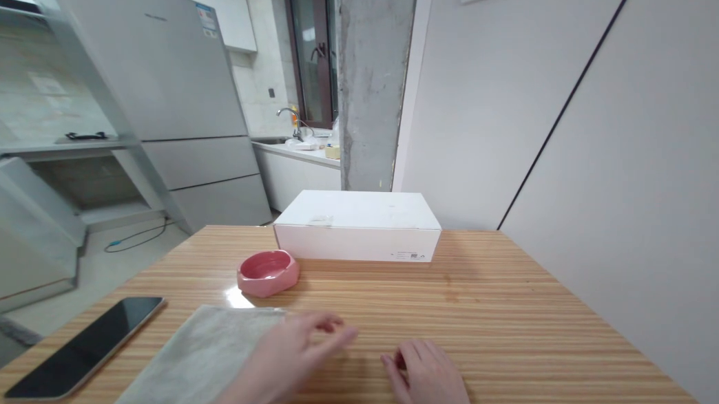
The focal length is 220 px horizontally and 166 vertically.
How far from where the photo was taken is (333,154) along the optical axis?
3.655 ft

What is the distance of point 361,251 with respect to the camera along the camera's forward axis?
1.542 feet

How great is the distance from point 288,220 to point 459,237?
0.439 m

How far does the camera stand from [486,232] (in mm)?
590

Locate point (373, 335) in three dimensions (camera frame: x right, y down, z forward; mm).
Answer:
(21, 270, 322)

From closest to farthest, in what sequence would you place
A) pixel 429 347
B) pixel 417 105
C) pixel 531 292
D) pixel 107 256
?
pixel 429 347 → pixel 531 292 → pixel 417 105 → pixel 107 256

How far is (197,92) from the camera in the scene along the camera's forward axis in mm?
1161

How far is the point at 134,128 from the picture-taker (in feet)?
3.548

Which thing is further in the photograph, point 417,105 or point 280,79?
point 280,79

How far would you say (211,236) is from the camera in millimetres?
575

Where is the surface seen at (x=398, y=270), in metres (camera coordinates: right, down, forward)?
(0.086, 0.200, 0.462)

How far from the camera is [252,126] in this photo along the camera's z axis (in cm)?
257.5

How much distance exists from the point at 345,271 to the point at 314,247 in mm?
95

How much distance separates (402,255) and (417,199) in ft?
0.660

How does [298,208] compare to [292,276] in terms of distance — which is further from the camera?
[298,208]

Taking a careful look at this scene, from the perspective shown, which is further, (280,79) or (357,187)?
(280,79)

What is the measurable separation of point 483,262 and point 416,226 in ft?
0.700

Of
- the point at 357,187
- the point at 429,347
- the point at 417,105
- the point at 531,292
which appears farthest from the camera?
the point at 357,187

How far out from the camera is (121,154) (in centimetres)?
149.7

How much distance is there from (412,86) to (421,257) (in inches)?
24.68

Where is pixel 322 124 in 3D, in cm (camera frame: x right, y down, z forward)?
(-34.4, -95.3, 202.4)

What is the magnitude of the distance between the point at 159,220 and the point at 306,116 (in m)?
1.876

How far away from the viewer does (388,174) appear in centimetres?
75.1
